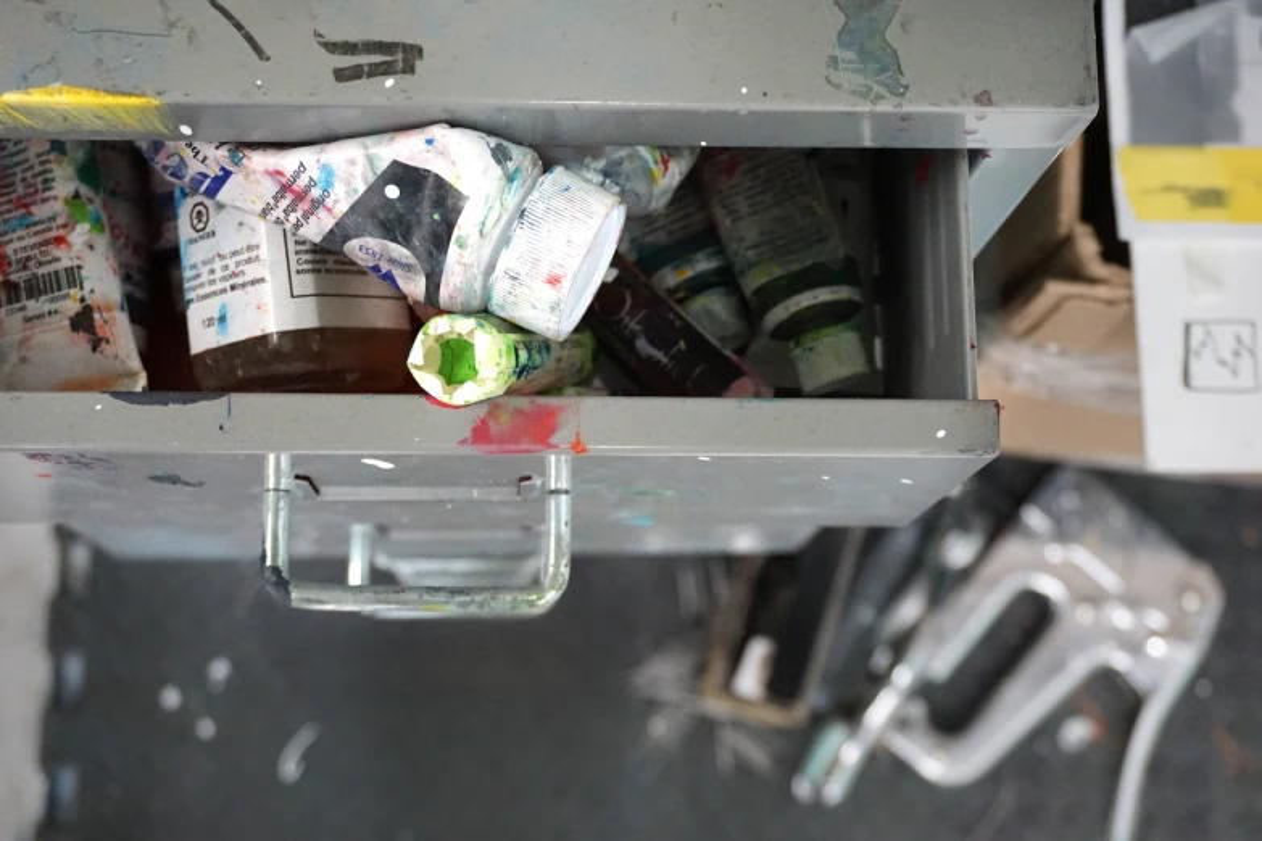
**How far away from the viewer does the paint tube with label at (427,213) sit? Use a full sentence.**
The camera is separated from the paint tube with label at (427,213) by 16.3 inches.

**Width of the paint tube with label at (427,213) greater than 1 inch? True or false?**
True.

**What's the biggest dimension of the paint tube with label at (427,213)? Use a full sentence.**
The longest visible dimension of the paint tube with label at (427,213) is 5.3 inches.

